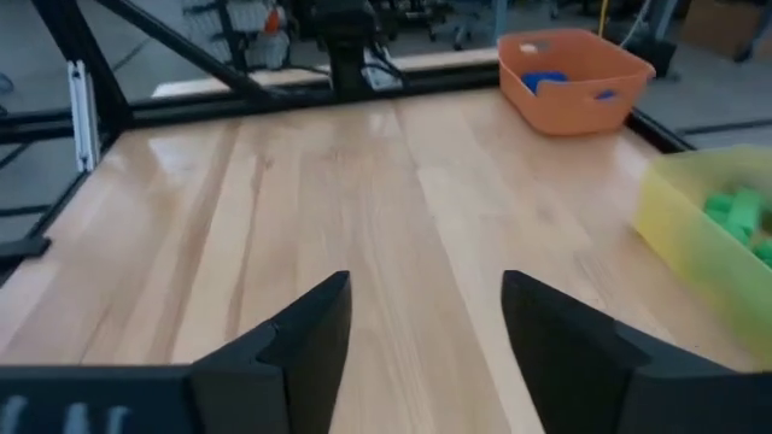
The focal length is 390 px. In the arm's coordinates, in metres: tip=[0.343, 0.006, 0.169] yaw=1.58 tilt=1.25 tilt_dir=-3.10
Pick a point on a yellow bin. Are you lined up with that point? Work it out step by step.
Yellow bin: pixel (714, 263)
Going straight down, the gripper lands: below the picture
Error right in the picture ≈ 0.221 m
Error up in the picture ≈ 0.131 m
Picture right, in the arm's axes = (cos(yaw), sin(yaw)) = (cos(1.58), sin(1.58)) = (-0.009, 1.000)
Picture up, in the arm's axes = (-sin(yaw), cos(yaw)) = (-1.000, -0.009)
Move = error right · picture right + error up · picture up = 0.221 · (-0.009, 1.000) + 0.131 · (-1.000, -0.009) = (-0.133, 0.220) m
New position = tip + move = (0.343, 0.006) + (-0.133, 0.220) = (0.210, 0.226) m
Distance to move = √((-0.133)² + 0.220²) = 0.257 m
Lined up (within 0.02 m)? 0.257 ≥ 0.02, so no
